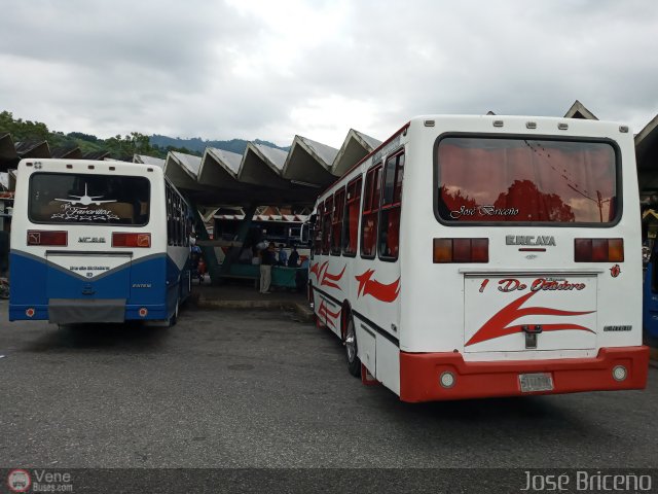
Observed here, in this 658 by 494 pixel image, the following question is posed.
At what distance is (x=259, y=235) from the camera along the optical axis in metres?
25.3

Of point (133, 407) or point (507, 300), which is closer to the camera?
point (507, 300)

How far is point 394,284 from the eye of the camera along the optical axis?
5008mm

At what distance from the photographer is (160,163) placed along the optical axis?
21828 mm

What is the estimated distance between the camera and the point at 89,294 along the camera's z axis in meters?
8.24

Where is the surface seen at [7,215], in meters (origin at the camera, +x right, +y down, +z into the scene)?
(-12.06, -1.18, 20.91)

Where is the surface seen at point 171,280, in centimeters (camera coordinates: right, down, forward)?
(-274, 58, 966)

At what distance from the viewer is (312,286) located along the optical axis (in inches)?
467

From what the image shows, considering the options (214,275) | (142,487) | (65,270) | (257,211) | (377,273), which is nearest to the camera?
(142,487)

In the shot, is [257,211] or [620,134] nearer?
[620,134]

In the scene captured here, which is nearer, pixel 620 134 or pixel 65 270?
pixel 620 134

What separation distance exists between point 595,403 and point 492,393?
7.86 feet

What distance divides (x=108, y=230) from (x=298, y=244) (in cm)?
1816

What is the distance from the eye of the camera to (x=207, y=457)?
173 inches

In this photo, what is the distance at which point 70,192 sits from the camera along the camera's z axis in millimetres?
8312

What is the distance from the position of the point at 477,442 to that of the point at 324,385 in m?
2.40

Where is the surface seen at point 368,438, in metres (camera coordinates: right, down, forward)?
(0.35, 1.69, 4.92)

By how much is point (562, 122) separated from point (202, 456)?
4.18 m

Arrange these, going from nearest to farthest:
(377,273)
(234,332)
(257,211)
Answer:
(377,273) < (234,332) < (257,211)

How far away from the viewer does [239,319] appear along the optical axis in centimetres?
1291

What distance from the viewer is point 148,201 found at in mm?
8539

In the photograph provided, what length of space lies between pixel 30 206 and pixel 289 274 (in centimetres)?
1101

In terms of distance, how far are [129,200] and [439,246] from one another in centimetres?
555
